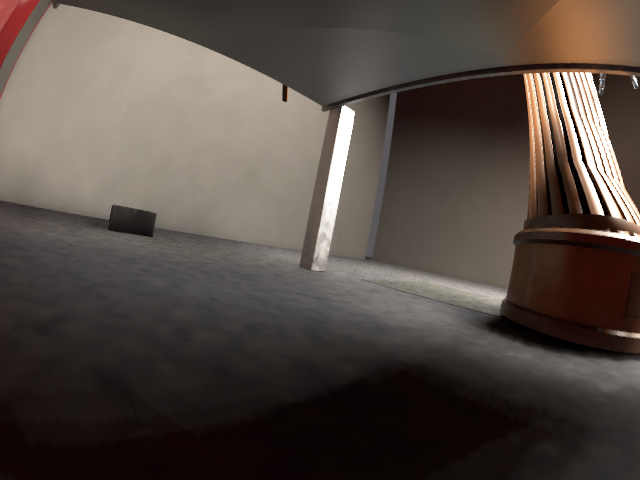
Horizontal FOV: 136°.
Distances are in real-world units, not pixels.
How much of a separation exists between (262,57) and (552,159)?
3.573 ft

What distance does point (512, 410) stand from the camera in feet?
0.643

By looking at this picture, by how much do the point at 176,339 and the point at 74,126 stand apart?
6.792ft

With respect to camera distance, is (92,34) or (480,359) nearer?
(480,359)

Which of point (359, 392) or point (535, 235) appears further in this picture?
point (535, 235)

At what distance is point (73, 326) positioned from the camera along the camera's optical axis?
0.194 m

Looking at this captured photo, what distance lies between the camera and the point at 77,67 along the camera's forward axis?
1115 mm

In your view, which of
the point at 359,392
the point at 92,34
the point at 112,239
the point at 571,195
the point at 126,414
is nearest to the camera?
the point at 126,414

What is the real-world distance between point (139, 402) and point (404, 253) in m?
3.520

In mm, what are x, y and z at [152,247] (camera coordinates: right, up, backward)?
(-612, -27, -858)

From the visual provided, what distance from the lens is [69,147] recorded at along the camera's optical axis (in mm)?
1242

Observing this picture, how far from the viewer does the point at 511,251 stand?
2420 millimetres

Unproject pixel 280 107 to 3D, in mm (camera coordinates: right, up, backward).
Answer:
(-382, 1282, -2386)

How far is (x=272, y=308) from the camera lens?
1.587 ft

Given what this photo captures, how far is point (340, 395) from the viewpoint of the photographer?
0.742ft

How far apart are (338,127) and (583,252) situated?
108.0cm

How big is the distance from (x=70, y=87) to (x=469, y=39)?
2371 mm

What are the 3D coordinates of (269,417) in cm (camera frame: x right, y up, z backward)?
(-3.9, -13.6, -17.4)

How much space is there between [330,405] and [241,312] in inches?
10.06

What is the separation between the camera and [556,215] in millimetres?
535

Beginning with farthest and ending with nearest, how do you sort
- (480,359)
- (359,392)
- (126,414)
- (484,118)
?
(484,118) > (480,359) > (359,392) > (126,414)

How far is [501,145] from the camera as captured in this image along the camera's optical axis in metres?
2.580

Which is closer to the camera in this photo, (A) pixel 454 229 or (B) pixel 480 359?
(B) pixel 480 359
